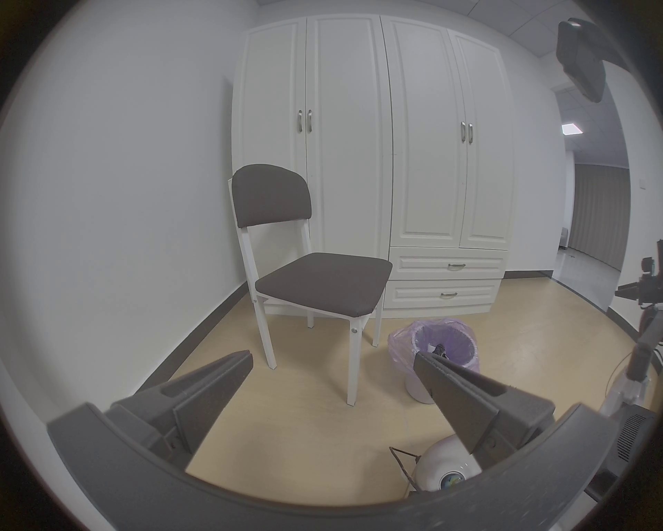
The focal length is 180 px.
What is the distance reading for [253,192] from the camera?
0.498 metres

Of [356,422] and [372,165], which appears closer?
[356,422]

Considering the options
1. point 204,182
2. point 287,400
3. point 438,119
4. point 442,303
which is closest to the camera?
point 287,400

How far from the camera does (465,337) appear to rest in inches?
20.43

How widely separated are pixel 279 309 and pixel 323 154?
900mm

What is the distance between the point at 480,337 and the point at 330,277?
3.089 feet

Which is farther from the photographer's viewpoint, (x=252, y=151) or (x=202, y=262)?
(x=202, y=262)

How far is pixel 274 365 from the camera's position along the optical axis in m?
0.698

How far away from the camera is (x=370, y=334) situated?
3.005 feet

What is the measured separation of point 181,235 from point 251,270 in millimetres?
538

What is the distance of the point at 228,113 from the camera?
33.46 inches

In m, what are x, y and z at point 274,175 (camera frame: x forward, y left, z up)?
(0.574, 0.200, 0.320)

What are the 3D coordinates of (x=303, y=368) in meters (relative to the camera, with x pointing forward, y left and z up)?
(0.713, 0.124, -0.444)

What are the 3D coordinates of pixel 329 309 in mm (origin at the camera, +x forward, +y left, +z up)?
(414, 5, -101)

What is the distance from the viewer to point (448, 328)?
0.578 m

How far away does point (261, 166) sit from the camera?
52.1 centimetres

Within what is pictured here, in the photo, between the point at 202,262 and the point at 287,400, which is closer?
the point at 287,400

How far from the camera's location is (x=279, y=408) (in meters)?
0.527

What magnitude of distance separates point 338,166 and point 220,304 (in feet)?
3.438

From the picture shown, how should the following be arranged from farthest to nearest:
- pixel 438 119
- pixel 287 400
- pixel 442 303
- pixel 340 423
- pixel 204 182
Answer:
pixel 442 303 > pixel 204 182 > pixel 438 119 > pixel 287 400 > pixel 340 423

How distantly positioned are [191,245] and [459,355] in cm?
128.4

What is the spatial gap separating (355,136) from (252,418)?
3.968ft

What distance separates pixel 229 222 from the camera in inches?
42.34
